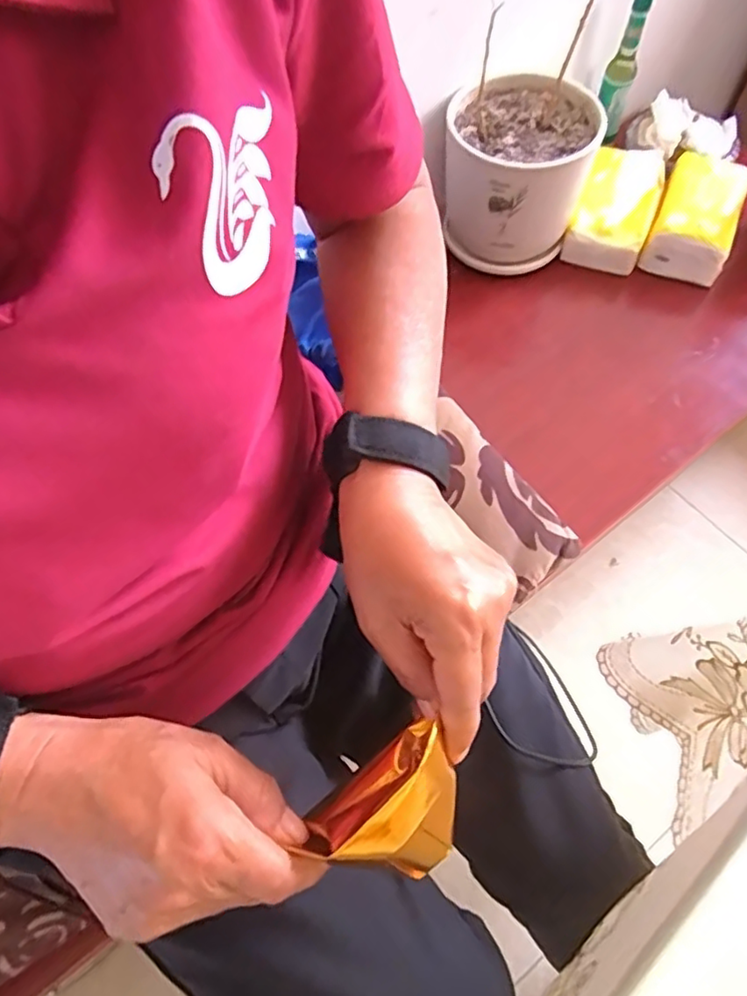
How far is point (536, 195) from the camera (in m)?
0.665
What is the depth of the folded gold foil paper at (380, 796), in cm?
27.2
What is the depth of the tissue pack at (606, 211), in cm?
78.8
